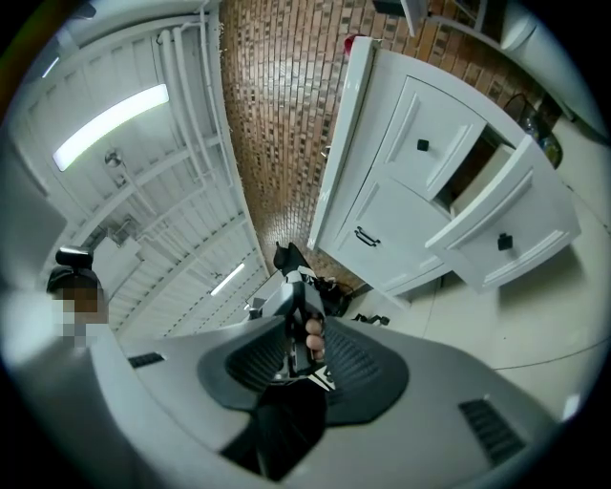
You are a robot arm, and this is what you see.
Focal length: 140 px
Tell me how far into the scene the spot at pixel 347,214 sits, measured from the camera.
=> around 627 mm
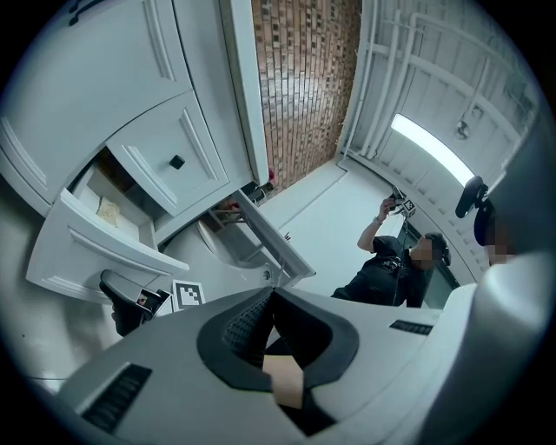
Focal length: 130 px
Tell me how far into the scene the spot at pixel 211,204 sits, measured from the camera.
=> around 431 mm
